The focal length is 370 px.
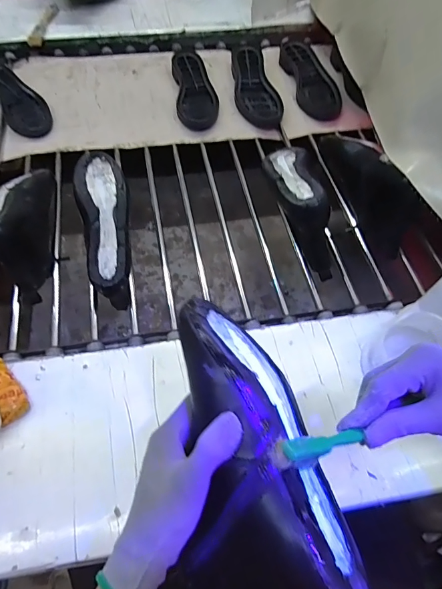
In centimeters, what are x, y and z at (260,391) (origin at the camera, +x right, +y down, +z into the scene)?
(3.0, 7.4, 28.6)

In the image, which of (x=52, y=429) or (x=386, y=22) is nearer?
(x=52, y=429)

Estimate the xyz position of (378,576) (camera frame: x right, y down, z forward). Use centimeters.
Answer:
(19.2, 34.5, 45.6)

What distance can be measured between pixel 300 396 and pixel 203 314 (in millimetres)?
231

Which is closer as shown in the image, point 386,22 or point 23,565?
point 23,565

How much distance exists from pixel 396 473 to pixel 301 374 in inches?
6.09

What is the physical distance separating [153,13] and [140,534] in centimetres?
117.8

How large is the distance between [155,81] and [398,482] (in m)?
0.919

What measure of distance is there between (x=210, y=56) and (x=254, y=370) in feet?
3.031

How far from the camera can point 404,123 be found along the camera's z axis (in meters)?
0.584

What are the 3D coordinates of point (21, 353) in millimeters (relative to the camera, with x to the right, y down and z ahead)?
(-288, 85, 537)

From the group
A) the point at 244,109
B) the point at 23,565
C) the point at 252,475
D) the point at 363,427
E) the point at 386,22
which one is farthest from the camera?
the point at 244,109

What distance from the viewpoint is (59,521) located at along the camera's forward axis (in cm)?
40.6

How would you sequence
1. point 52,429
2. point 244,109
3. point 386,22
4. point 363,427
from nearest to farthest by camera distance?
point 363,427
point 52,429
point 386,22
point 244,109

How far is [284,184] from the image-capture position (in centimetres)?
60.7

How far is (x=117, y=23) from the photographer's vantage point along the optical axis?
0.947 m

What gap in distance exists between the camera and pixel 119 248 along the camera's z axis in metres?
0.573

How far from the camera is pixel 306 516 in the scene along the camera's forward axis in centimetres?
23.7

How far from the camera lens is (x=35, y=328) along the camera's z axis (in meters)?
0.575

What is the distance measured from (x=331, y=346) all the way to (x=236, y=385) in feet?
0.930

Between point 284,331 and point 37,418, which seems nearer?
point 37,418

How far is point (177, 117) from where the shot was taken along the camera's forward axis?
814 millimetres

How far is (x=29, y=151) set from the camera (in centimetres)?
75.1
